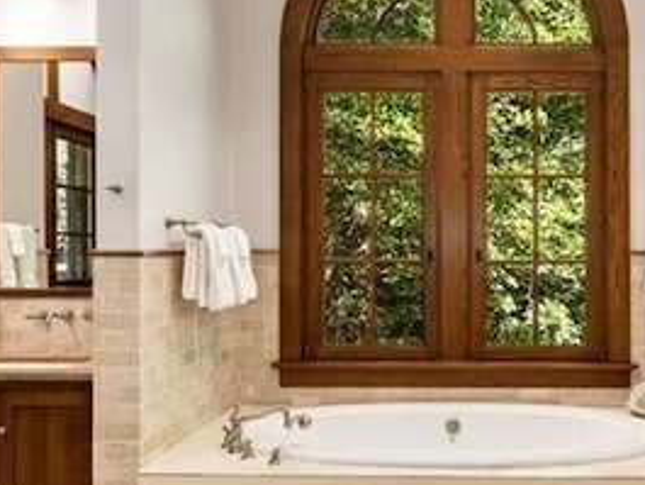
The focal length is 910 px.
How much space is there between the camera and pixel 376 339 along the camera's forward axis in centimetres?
448

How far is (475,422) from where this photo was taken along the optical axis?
13.7ft

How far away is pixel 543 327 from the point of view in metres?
4.38

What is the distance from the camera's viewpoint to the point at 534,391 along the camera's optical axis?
427 centimetres

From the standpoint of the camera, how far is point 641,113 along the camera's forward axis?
167 inches

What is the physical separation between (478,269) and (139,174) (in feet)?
5.68

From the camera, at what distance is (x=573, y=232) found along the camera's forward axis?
436 centimetres

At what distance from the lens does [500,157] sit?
4409 millimetres

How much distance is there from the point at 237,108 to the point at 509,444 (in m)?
2.05

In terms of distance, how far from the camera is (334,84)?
451 centimetres

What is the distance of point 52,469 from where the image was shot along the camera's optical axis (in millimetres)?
3639

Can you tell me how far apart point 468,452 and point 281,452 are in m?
1.03

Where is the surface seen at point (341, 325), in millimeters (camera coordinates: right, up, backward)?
(106, -407, -4514)

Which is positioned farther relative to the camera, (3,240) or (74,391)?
(3,240)

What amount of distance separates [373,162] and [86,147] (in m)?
1.31

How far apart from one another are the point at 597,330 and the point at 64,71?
9.04ft

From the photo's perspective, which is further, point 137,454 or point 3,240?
point 3,240

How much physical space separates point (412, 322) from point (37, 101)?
6.56 feet

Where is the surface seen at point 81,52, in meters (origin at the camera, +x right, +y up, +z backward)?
(-1.06, 0.85, -4.34)

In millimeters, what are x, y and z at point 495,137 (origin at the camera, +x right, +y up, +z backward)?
(851, 513, -4415)

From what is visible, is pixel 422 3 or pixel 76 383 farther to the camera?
pixel 422 3
